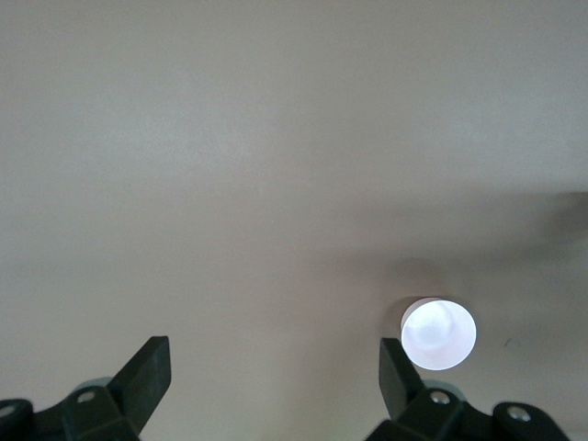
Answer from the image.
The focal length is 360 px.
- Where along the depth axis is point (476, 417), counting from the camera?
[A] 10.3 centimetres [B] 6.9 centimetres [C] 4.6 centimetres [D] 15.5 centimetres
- [A] 10.3 centimetres
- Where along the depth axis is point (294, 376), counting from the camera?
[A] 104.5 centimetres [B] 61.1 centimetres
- [B] 61.1 centimetres
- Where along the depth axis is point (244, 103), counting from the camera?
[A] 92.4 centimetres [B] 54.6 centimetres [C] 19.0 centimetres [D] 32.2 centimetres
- [B] 54.6 centimetres
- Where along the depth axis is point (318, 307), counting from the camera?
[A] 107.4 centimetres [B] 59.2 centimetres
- [B] 59.2 centimetres
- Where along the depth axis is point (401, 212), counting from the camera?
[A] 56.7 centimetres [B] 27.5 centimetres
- [A] 56.7 centimetres
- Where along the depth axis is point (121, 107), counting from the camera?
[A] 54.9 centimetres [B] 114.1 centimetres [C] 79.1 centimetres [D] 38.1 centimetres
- [A] 54.9 centimetres
